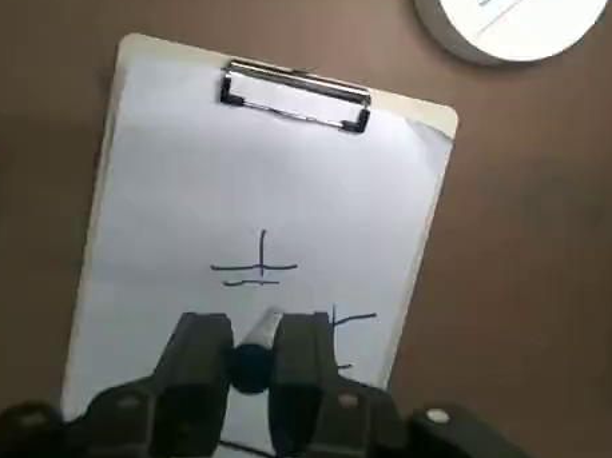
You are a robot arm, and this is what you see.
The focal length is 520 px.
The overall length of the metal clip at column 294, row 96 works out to 96 millimetres.
